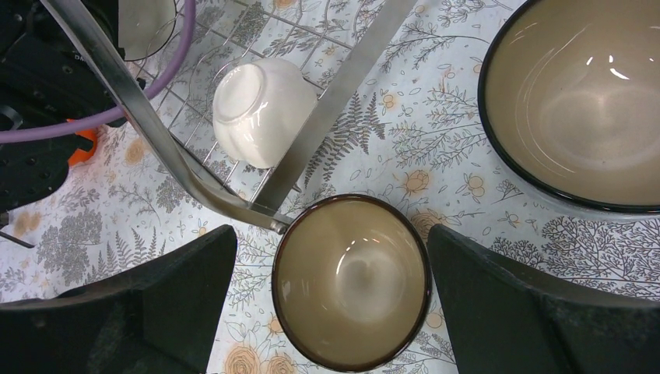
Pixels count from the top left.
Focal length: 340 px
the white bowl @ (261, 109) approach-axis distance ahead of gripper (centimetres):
13.3
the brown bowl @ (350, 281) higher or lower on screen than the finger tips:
lower
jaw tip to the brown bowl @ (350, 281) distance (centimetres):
12.7
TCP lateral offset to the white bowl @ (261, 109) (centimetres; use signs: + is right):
-5.4
